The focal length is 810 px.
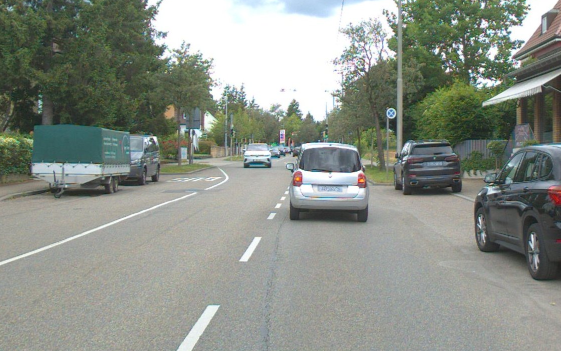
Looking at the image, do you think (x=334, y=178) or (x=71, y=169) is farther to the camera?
(x=71, y=169)

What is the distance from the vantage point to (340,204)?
16.0 m

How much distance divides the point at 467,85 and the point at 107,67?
20.0 metres

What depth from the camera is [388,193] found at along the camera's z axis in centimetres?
2696

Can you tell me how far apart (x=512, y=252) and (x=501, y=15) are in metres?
36.5

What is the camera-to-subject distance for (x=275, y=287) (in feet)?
28.8

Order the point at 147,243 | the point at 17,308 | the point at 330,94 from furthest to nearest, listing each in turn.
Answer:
the point at 330,94, the point at 147,243, the point at 17,308

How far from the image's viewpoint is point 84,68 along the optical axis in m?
42.3

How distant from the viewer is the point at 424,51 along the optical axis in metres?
44.3

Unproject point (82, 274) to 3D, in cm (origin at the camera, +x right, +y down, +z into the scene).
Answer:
(-231, 110, 973)

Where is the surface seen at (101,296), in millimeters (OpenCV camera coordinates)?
(-1809, 1161, 8424)

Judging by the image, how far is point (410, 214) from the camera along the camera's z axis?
18473 millimetres

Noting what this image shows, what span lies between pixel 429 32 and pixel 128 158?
21864 mm

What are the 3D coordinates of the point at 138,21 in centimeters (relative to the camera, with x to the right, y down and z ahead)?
(-963, -1000, 5563)

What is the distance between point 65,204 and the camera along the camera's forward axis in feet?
72.4

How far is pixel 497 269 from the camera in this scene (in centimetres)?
1023

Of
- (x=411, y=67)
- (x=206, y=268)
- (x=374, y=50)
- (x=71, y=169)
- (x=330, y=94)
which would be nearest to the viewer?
(x=206, y=268)

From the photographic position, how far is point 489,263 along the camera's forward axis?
10.7 metres

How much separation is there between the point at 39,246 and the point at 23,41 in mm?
29495

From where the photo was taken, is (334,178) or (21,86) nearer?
(334,178)

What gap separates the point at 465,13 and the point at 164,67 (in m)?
18.2

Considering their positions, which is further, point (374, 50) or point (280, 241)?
point (374, 50)

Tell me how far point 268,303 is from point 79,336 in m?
1.97
